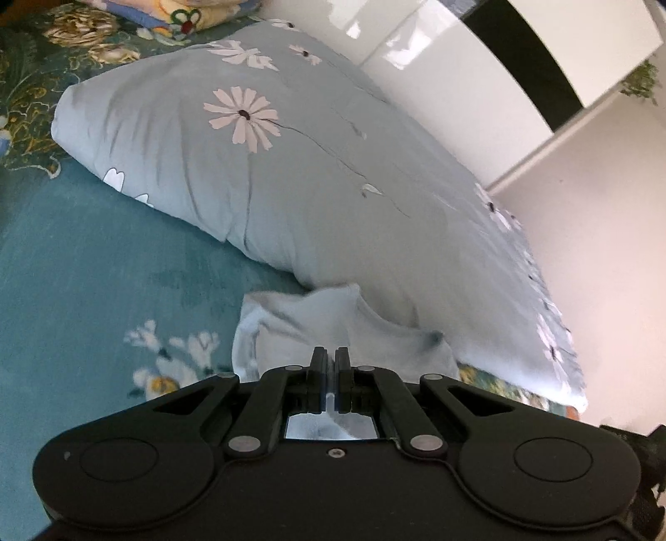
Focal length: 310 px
Input: Which of the spot at (88, 209) and the spot at (388, 401) is at the front, depth-wise?
Output: The spot at (388, 401)
Input: Which of the spot at (576, 334) and the spot at (494, 223) is at the front, depth-wise?
Output: The spot at (494, 223)
Input: Which of the spot at (230, 48) and the spot at (583, 248) is at the front, depth-wise?
Output: The spot at (230, 48)
Input: What's the range from the camera to the spot at (439, 208) in centimeters?
Output: About 68.9cm
Input: How far do you reckon the spot at (494, 223) is from the spot at (230, 48) in centimeters?
Output: About 100.1cm
